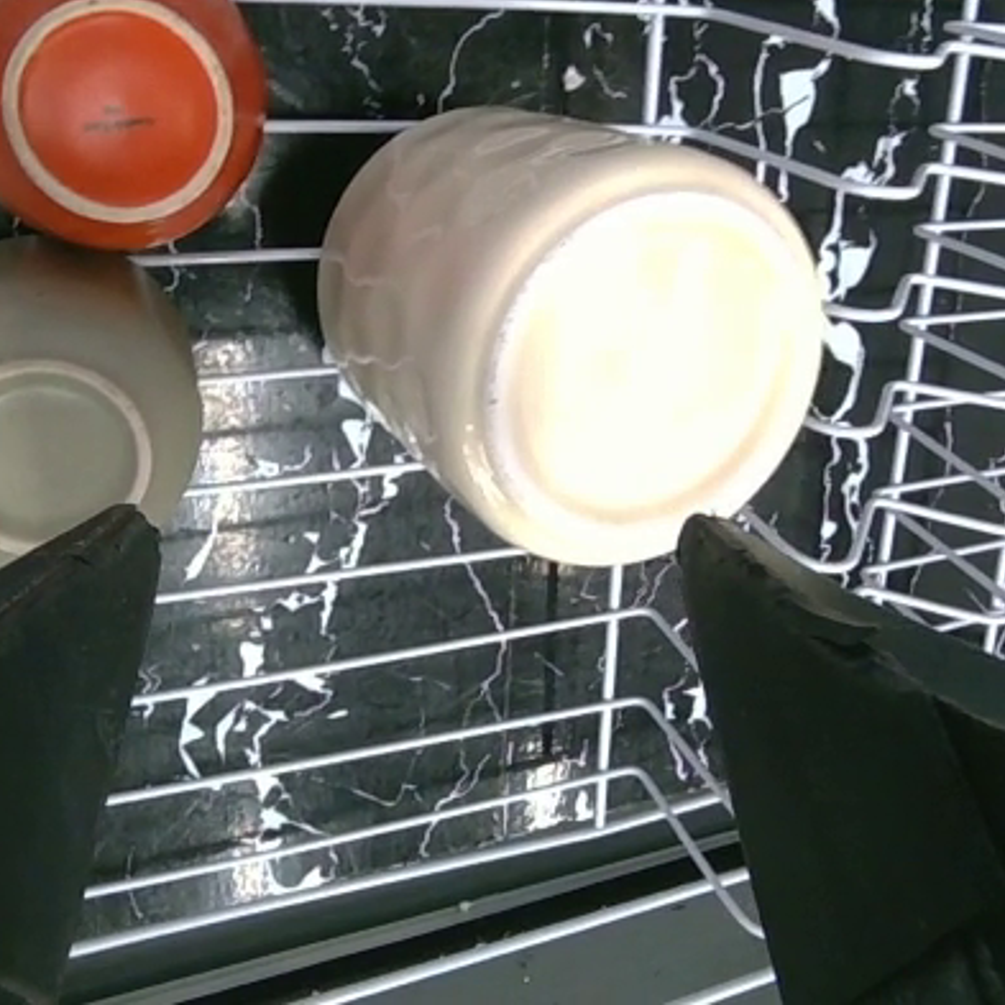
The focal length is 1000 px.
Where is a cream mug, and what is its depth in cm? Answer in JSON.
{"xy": [571, 308], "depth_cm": 17.6}
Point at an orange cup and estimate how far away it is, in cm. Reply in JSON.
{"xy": [101, 83], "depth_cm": 16.9}
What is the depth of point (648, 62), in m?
0.291
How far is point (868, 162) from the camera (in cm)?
32.9
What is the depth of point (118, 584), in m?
0.129
